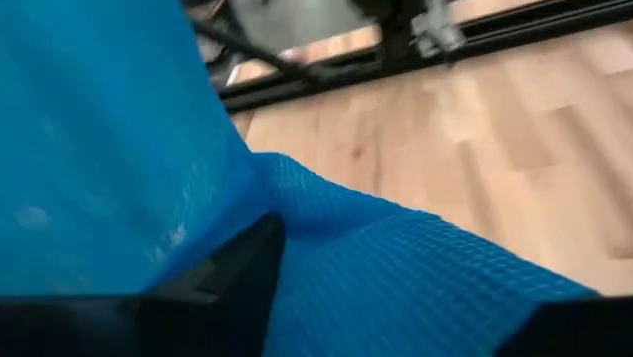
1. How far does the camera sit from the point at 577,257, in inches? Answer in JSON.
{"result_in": 10.5}
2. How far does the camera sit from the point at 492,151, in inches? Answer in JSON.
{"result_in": 14.1}
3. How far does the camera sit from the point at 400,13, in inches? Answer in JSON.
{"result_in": 17.3}
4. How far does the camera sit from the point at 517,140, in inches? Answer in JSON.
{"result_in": 14.1}
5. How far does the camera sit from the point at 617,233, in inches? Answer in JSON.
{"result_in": 10.5}
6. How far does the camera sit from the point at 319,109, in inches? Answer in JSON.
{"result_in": 20.5}
